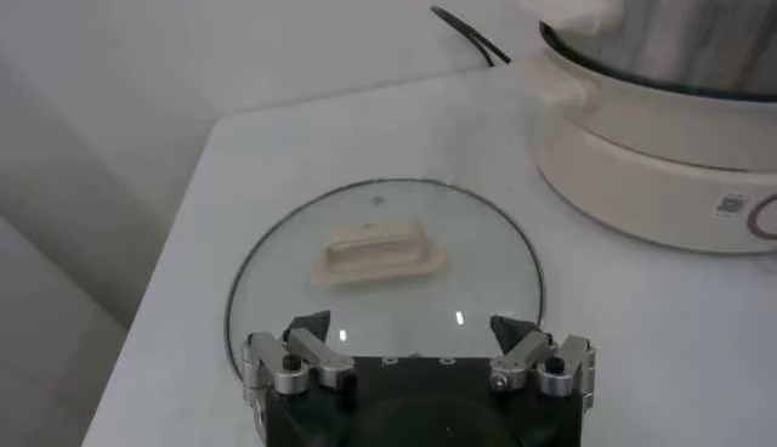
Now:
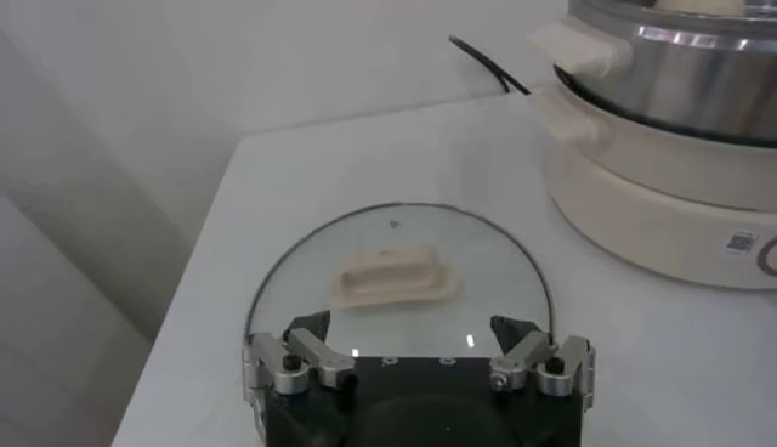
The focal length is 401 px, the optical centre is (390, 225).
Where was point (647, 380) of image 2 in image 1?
[639, 348]
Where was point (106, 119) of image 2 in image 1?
[69, 100]
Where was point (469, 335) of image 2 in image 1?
[458, 312]
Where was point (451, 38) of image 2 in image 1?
[432, 7]
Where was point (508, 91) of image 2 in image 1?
[492, 65]
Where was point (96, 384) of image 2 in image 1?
[74, 378]
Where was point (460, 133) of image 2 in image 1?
[444, 107]
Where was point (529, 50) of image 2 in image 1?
[513, 21]
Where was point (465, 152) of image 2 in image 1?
[449, 126]
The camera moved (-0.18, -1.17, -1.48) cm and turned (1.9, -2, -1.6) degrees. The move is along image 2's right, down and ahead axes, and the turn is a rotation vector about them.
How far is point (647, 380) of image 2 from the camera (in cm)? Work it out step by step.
Same point in image 1: (639, 348)
Lens distortion: small
Without the rotation = (639, 348) rotated by (-1.9, 2, 1.6) degrees = (658, 373)
Parallax in x = 658 - 647 = 11 px
Pixels from centre = 658 - 390 = 268 px
Depth = (focal length * move right - pixels from centre * move ahead) / parallax = (401 * (-0.18) - 268 * (-1.48)) / 11 = (-72.18 - (-396.64)) / 11 = 324.46 / 11 = 29.5 cm
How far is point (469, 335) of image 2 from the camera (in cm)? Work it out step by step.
Same point in image 1: (458, 312)
Lens distortion: small
Without the rotation = (458, 312) rotated by (-1.9, 2, 1.6) degrees = (470, 329)
Parallax in y = 329 - 335 = -6 px, too small to triangulate
Estimated depth ≈ 34.5 cm
